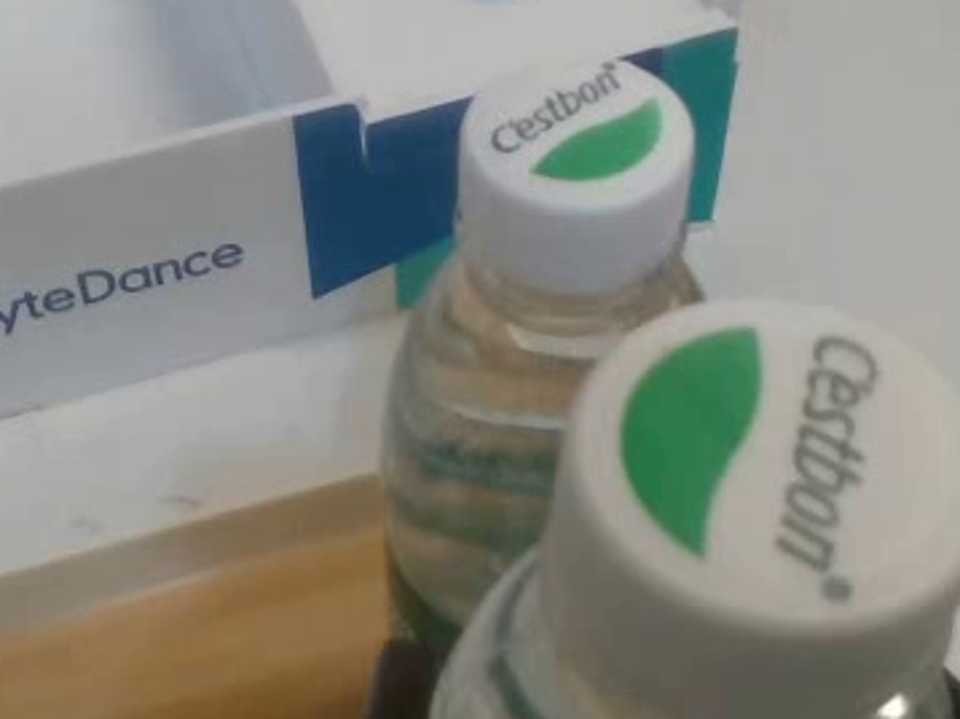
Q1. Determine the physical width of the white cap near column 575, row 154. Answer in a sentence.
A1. That'd be about 3.1 cm.

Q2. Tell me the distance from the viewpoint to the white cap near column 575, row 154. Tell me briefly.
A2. Close to 21.9 cm.

